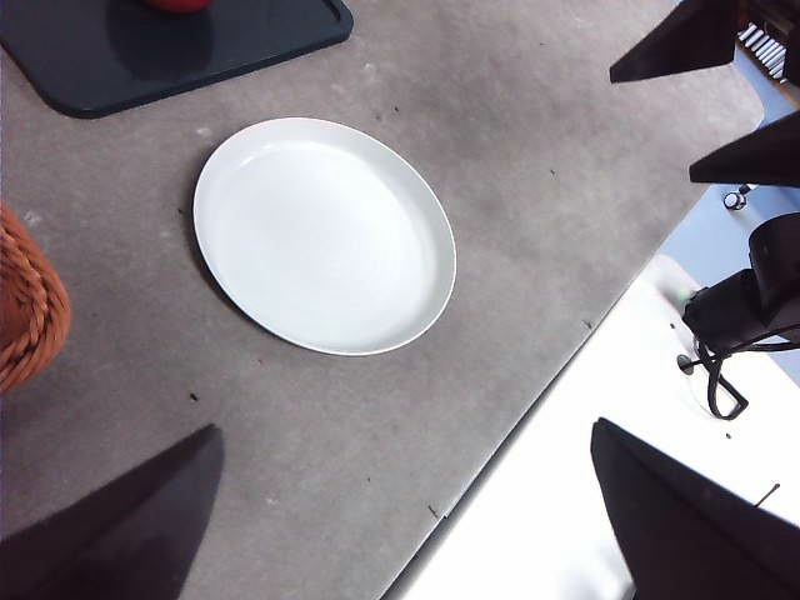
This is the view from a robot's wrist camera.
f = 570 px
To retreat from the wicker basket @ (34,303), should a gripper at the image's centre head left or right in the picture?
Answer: Right.
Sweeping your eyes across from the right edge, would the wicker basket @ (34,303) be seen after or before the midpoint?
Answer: After.
